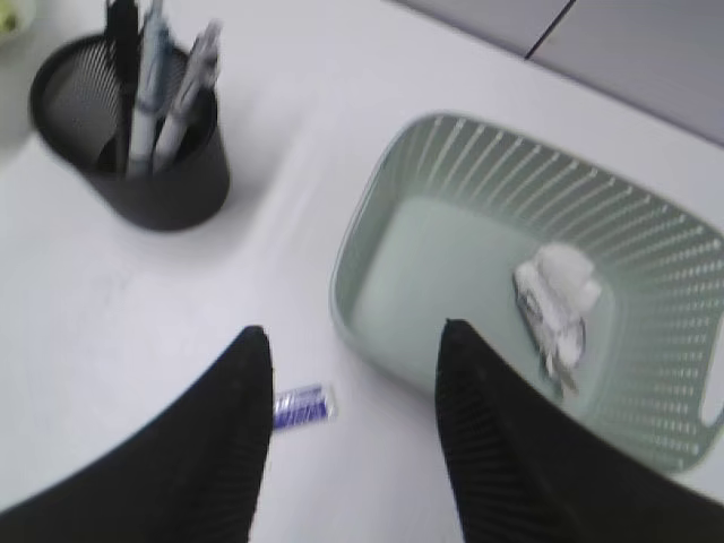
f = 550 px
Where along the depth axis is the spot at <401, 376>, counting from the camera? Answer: Approximately 339 millimetres.
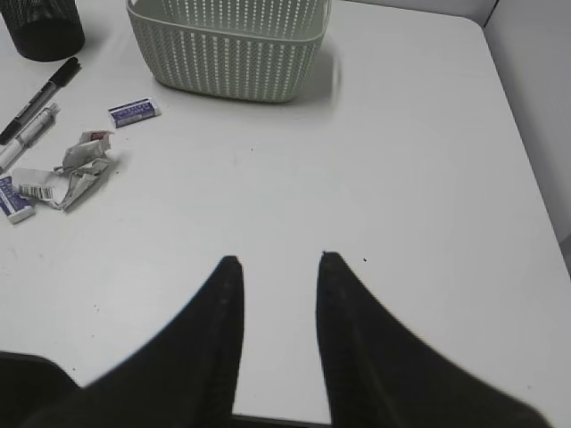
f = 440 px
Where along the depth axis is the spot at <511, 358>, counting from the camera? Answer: Approximately 343 millimetres.
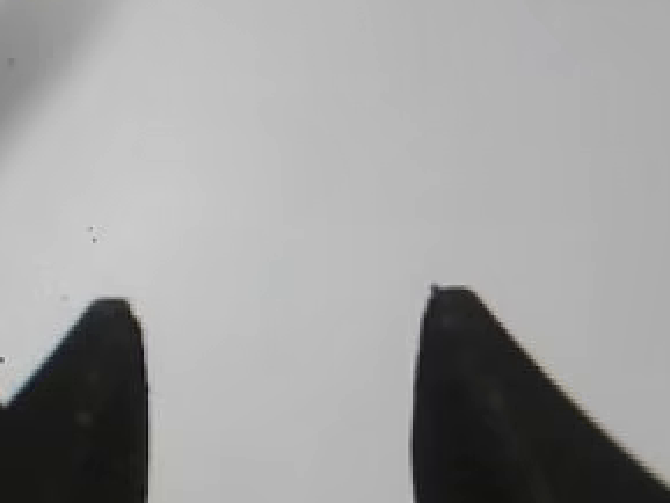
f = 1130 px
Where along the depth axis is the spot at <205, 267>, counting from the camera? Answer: Approximately 342 millimetres.
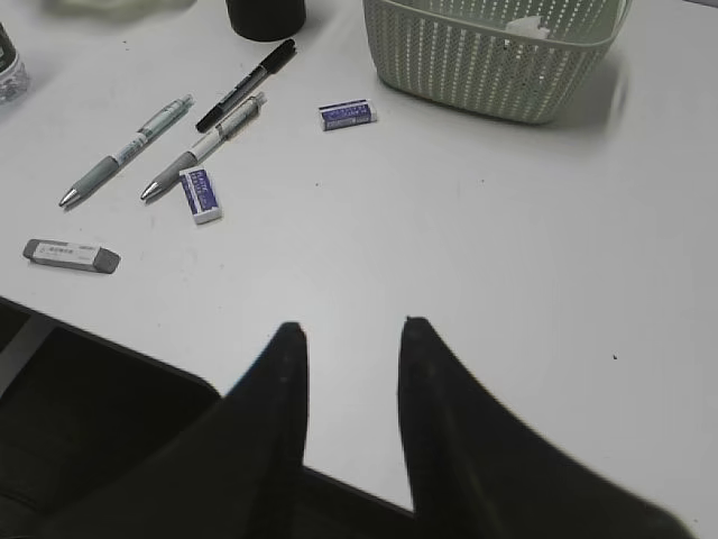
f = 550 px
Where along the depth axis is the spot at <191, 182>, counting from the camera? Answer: Approximately 414 millimetres.
